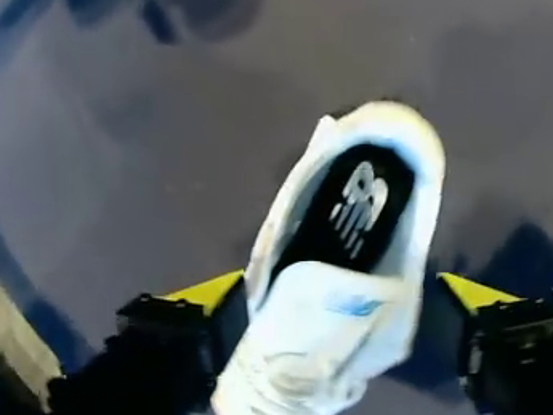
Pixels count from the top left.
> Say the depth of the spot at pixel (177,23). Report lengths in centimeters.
Roughly 26.9 centimeters
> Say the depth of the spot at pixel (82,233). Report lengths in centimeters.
Roughly 29.6 centimeters
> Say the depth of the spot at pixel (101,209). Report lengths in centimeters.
Roughly 29.0 centimeters
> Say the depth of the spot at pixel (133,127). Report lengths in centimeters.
Roughly 28.0 centimeters
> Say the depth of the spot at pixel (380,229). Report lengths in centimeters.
Roughly 21.2 centimeters
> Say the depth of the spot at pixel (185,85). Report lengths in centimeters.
Roughly 27.1 centimeters
